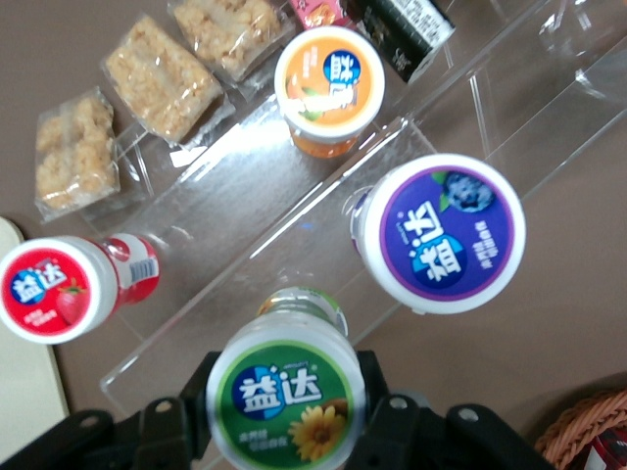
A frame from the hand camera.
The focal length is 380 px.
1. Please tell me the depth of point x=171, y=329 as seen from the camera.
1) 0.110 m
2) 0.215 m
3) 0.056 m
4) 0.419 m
2) 0.215 m
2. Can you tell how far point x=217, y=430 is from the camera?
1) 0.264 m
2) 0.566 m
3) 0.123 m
3) 0.123 m
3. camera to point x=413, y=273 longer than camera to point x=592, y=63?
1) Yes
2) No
2) No
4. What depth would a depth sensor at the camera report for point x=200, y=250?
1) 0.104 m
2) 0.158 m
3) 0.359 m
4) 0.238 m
3) 0.359 m
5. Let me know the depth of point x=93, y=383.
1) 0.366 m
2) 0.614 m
1) 0.366 m
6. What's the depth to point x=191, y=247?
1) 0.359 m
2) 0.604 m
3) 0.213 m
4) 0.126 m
1) 0.359 m
